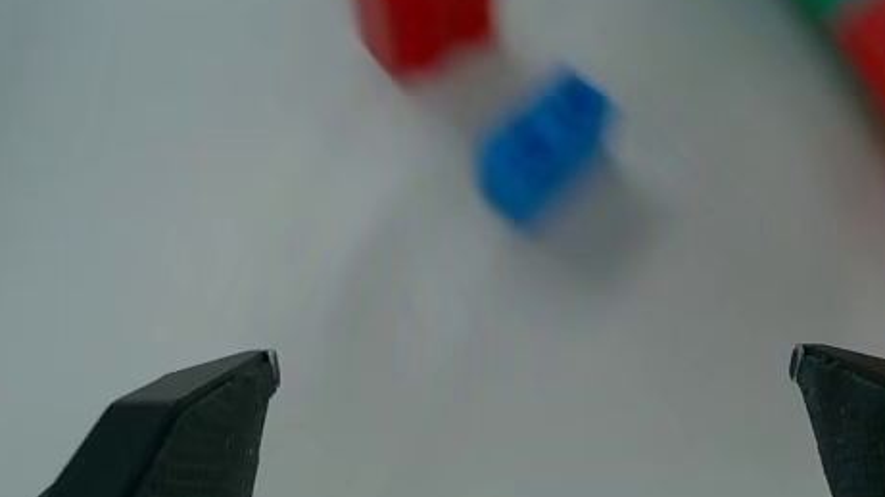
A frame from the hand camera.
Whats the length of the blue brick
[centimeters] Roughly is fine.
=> Approx. 4 centimeters
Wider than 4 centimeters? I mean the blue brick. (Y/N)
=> N
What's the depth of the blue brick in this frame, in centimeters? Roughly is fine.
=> Approx. 19 centimeters
